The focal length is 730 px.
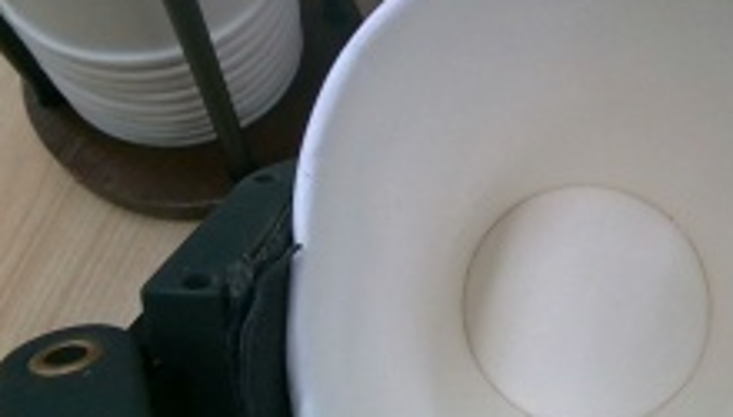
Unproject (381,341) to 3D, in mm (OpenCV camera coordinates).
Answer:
(2, 18, 98)

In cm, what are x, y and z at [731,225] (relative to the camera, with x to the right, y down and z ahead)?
(5.6, 0.3, 10.4)

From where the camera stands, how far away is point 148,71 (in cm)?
19.7

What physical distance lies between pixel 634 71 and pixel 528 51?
0.016m

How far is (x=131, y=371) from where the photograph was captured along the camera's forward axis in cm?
6.9

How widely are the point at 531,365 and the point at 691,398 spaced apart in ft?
0.098

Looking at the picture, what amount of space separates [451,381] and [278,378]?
4.1 centimetres

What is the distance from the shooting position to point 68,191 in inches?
9.51

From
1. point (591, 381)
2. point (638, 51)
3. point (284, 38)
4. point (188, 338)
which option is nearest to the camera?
point (188, 338)

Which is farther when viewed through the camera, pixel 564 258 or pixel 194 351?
pixel 564 258

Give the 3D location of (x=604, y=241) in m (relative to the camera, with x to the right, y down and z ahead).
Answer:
(0.046, 0.006, 0.134)

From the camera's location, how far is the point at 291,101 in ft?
0.780

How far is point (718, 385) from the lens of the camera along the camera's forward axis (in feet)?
0.335

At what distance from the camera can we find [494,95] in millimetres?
102

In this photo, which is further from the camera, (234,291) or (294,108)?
(294,108)

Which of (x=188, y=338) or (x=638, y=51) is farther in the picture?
(x=638, y=51)

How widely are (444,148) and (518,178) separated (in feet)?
0.101

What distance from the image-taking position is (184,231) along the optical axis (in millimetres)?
234

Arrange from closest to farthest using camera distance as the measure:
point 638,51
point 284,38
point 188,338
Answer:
point 188,338, point 638,51, point 284,38

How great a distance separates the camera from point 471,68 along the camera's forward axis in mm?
96

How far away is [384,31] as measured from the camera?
8.6 cm

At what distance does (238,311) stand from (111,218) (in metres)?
0.175

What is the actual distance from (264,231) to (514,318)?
0.067 meters
